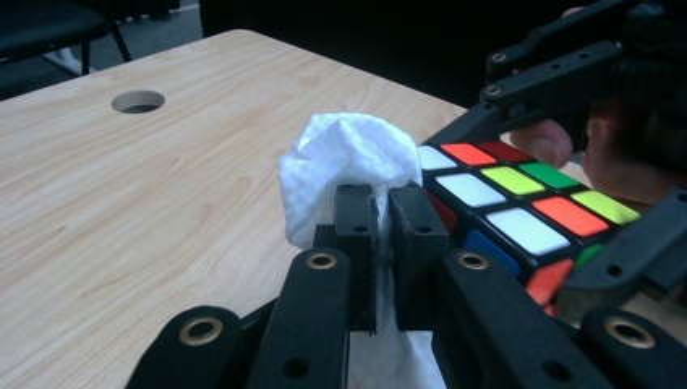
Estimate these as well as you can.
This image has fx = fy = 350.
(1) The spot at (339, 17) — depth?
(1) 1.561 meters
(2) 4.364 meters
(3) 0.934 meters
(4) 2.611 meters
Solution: 3
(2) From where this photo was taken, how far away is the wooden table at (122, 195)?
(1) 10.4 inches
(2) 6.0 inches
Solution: 1
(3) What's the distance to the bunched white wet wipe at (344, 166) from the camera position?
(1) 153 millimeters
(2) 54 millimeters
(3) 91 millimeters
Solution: 3
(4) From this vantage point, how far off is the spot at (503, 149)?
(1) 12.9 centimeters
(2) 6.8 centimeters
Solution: 1
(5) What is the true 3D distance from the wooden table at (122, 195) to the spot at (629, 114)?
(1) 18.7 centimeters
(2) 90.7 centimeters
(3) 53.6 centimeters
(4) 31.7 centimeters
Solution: 4
